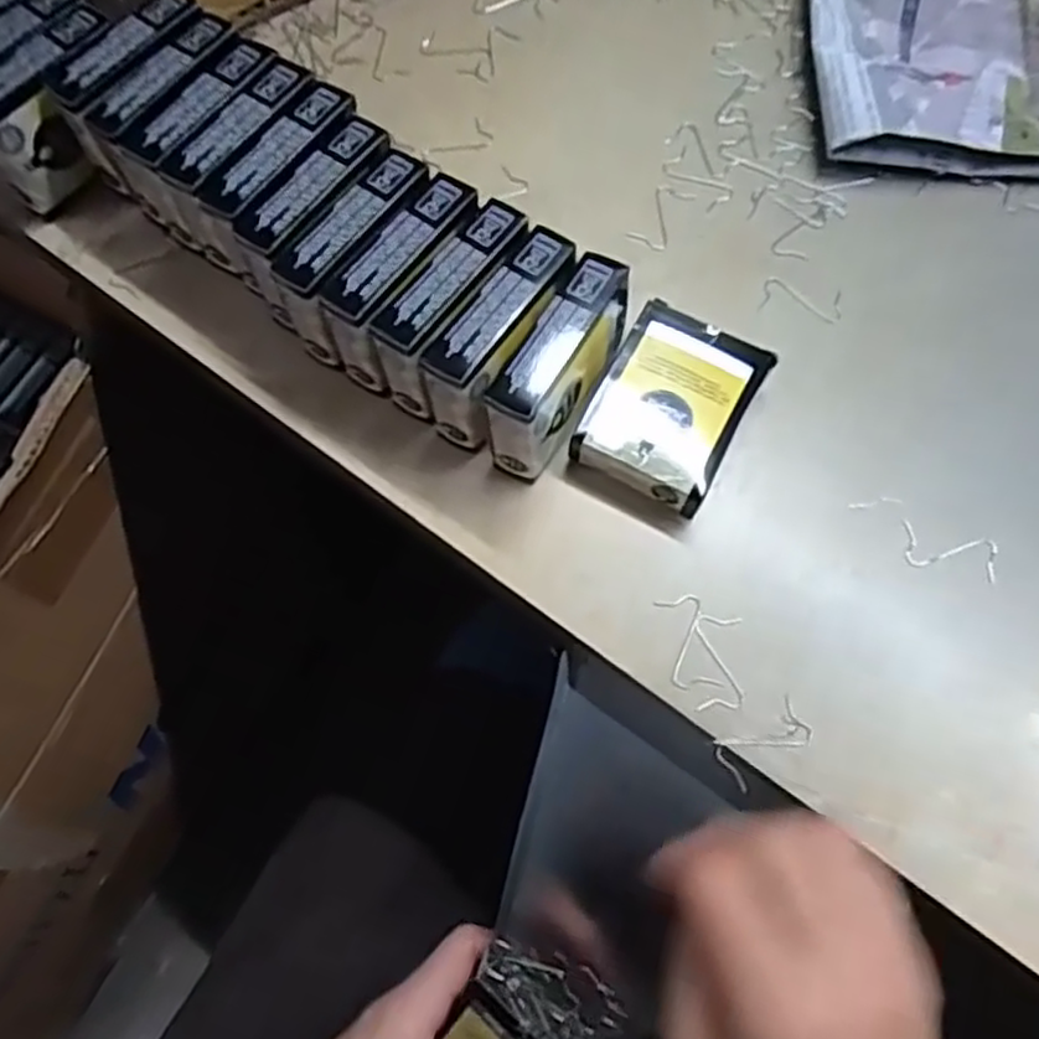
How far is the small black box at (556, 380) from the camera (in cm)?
31.5
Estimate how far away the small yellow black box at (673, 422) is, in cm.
33.0
